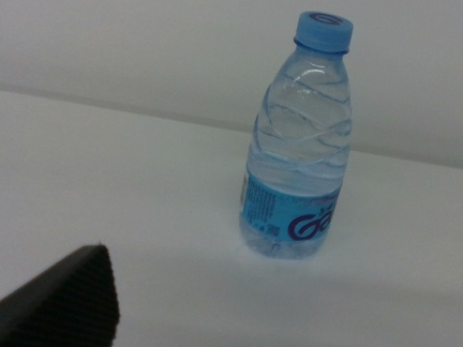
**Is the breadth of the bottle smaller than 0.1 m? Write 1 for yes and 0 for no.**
1

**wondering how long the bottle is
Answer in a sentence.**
It measures roughly 0.160 m.

